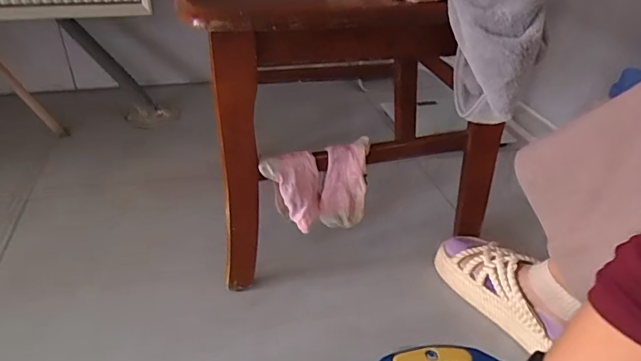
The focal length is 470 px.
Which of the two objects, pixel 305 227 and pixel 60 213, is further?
pixel 60 213

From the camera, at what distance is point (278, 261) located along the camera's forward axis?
2.568 ft

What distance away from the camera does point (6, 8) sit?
76.1cm

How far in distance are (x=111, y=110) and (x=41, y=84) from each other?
30.5 centimetres

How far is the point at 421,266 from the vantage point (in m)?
0.785

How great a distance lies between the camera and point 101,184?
3.057 feet

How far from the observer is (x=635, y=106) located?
463 millimetres

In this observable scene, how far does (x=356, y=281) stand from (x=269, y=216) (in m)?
0.232

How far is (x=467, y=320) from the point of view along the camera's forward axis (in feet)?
2.302

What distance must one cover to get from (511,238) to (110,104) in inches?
41.29

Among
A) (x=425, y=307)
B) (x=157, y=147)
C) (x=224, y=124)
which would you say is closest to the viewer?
(x=224, y=124)

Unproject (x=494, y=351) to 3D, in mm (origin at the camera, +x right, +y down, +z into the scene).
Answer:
(250, 246, 669)

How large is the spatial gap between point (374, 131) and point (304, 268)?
747 mm

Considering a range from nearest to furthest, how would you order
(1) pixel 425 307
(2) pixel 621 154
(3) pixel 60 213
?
(2) pixel 621 154, (1) pixel 425 307, (3) pixel 60 213

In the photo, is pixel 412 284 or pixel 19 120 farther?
pixel 19 120

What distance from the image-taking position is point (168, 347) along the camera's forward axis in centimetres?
61.8

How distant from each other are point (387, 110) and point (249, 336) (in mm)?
791

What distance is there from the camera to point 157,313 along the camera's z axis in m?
0.671

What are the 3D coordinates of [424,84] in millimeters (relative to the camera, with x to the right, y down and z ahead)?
(283, -262, 1266)

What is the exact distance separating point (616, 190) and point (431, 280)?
33.9 centimetres

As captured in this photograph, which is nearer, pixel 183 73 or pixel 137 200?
pixel 137 200

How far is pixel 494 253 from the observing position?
2.311ft

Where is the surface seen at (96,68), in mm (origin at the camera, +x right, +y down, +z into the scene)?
(-657, -328, 1368)
